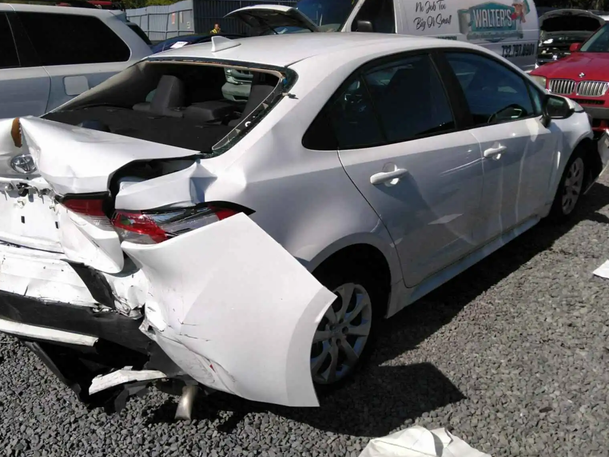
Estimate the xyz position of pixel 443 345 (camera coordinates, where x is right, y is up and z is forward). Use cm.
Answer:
(77, -64, 333)

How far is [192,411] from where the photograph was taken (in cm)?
264

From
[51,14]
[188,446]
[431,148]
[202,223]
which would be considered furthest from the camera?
[51,14]

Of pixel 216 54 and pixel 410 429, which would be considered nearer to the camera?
pixel 410 429

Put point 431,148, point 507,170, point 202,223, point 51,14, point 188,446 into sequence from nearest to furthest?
point 202,223 → point 188,446 → point 431,148 → point 507,170 → point 51,14

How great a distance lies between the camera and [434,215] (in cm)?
322

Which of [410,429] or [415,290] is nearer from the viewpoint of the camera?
[410,429]

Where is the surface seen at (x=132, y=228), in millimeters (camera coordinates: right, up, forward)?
(-619, -2, 2195)

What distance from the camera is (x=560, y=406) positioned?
2.81 metres

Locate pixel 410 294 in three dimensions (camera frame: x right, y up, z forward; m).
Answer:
(0.57, -0.35, 3.26)

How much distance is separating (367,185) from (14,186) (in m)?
1.54

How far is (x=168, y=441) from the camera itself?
2625 mm

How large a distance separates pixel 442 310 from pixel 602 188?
3.41 meters

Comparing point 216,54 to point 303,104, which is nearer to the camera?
point 303,104

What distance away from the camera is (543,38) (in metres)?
16.1

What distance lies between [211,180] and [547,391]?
6.28ft

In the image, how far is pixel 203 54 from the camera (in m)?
3.29

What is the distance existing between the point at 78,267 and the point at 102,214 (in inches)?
11.9

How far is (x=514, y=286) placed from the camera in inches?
159

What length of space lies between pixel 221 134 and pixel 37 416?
154 centimetres

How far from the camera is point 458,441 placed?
2572 millimetres

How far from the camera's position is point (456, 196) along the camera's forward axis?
3.36 metres

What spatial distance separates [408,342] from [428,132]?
3.79 feet
